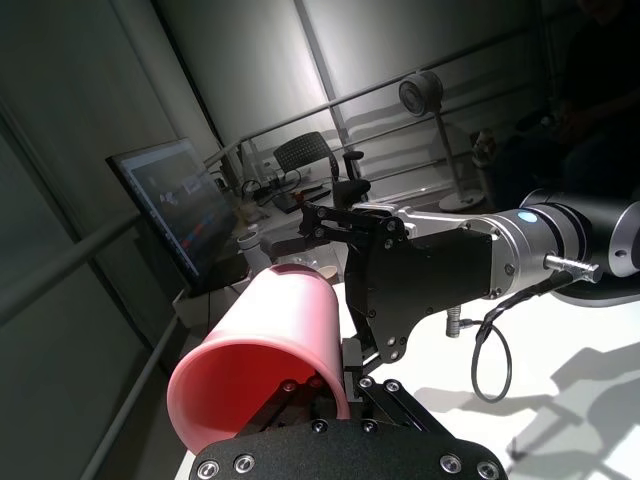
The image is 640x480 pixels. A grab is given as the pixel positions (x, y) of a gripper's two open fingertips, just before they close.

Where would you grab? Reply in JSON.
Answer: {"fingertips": [[477, 326], [555, 357]]}

